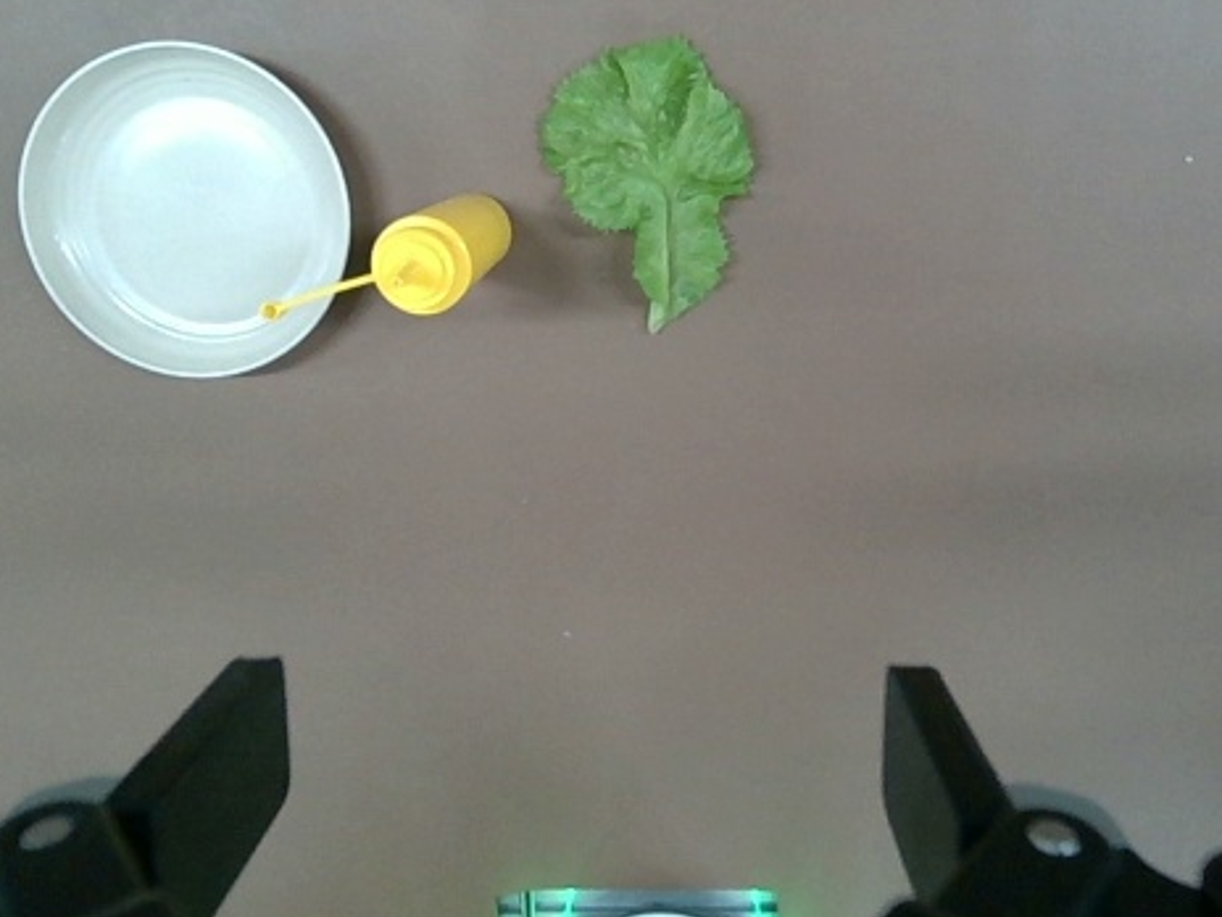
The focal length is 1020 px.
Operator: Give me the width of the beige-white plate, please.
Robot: around 19.2 centimetres
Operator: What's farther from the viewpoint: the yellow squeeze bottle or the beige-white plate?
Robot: the beige-white plate
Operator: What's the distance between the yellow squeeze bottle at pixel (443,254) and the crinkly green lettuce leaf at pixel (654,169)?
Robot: around 16.5 centimetres
